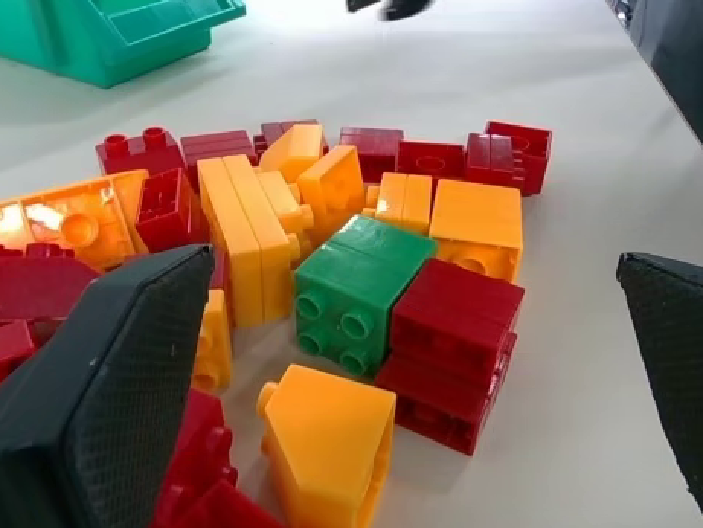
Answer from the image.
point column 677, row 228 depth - 26.1 cm
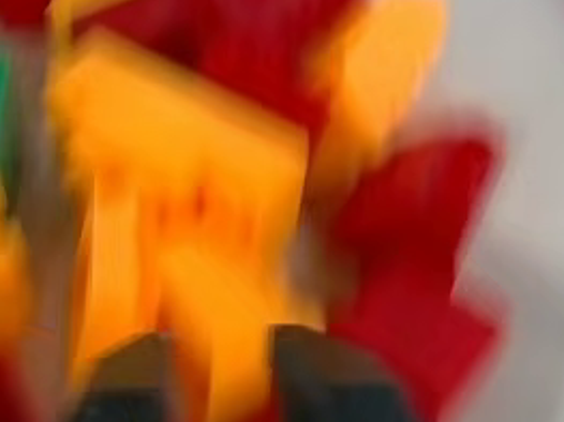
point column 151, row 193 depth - 17.3 cm
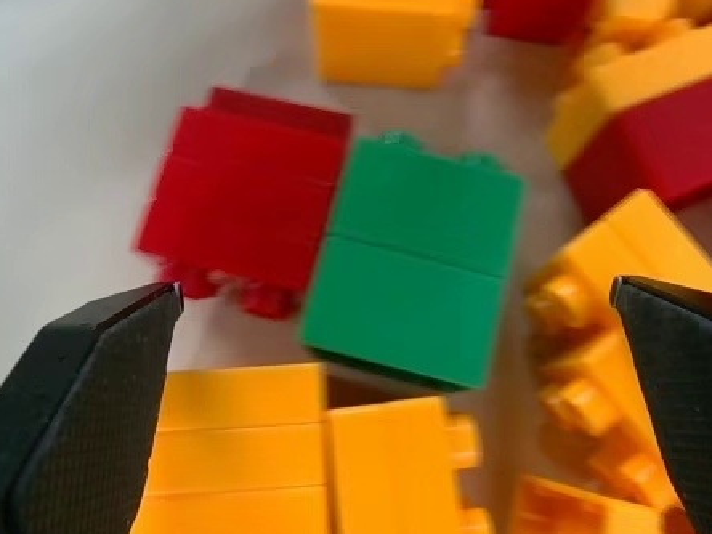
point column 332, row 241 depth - 11.2 cm
